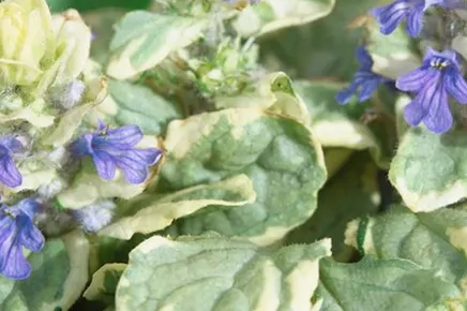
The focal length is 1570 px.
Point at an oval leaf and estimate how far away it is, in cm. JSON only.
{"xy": [253, 158], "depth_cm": 25.8}
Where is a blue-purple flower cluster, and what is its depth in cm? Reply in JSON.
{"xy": [452, 71], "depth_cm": 24.9}
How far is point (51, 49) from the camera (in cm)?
23.6
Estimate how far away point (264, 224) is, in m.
0.26
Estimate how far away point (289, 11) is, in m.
0.27
